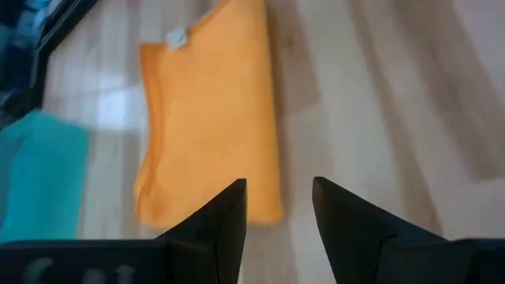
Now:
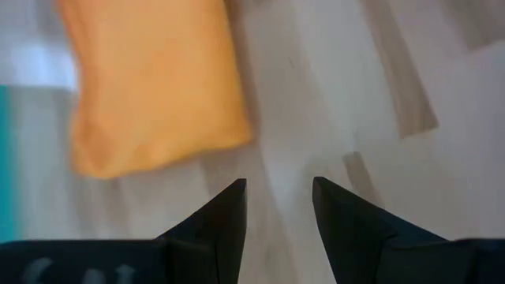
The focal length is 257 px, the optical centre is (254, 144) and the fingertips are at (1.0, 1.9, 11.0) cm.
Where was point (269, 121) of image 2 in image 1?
[300, 202]
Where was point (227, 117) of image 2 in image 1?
[266, 200]
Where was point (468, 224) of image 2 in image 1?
out of view
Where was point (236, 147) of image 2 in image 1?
[271, 224]
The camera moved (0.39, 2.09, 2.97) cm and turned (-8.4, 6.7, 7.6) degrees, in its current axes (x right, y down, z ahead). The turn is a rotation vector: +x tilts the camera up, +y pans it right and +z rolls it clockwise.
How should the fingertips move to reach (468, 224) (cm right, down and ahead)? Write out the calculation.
Same point in image 1: out of view, so can't triangulate
Estimated depth ≈ 11.6 cm
Right of the camera ≈ 9.8 cm
Down from the camera ≈ 3.7 cm
From the fingertips = (right, down, depth) - fingertips = (9.8, 3.7, 11.6) - (1.0, 1.9, 11.0) = (8.8, 1.8, 0.6) cm
Is that point where the fingertips would close? no
